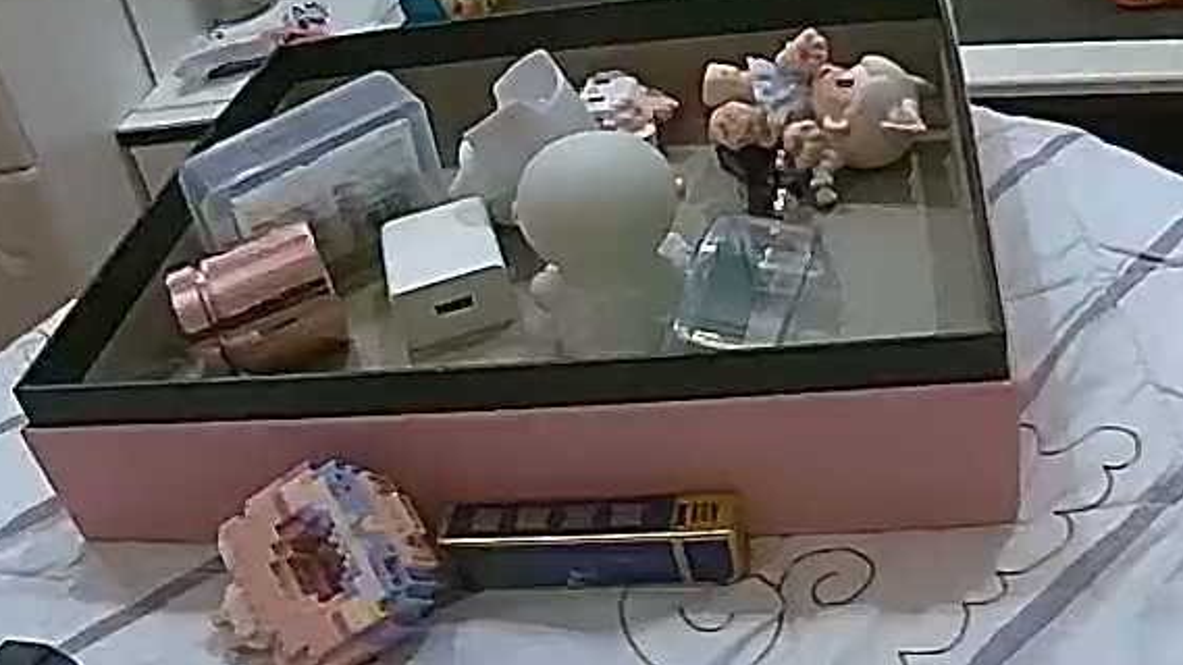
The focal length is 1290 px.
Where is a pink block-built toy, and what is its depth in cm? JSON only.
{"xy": [331, 568], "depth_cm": 32.3}
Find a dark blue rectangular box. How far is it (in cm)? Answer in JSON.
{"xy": [601, 541], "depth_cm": 32.0}
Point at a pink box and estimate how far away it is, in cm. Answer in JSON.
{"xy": [529, 454], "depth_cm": 32.6}
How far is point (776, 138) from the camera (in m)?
0.456
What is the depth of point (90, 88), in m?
1.340
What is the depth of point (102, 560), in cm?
36.9
